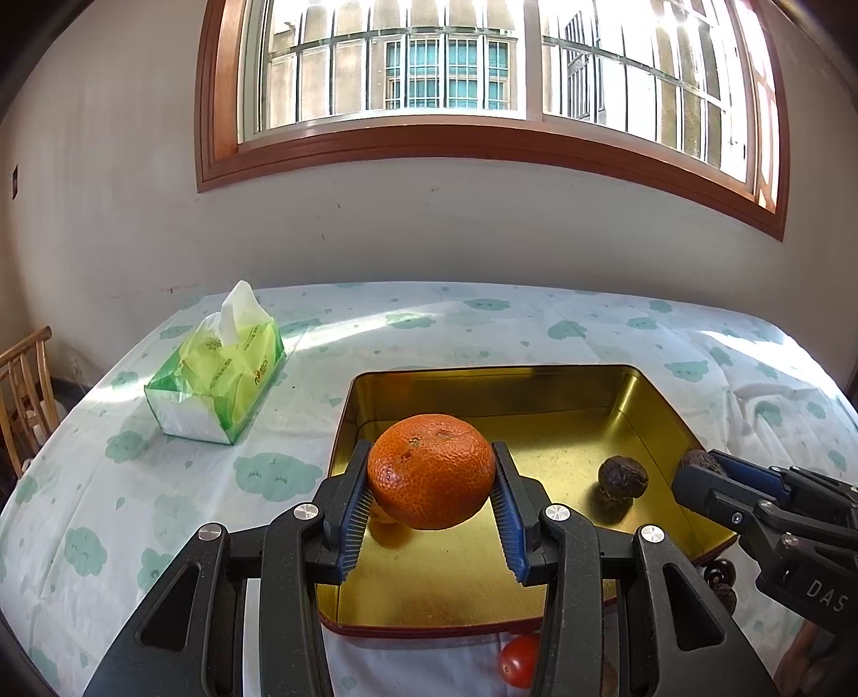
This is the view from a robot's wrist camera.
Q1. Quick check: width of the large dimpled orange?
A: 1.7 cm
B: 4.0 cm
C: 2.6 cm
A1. B

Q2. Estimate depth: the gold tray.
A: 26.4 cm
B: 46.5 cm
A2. A

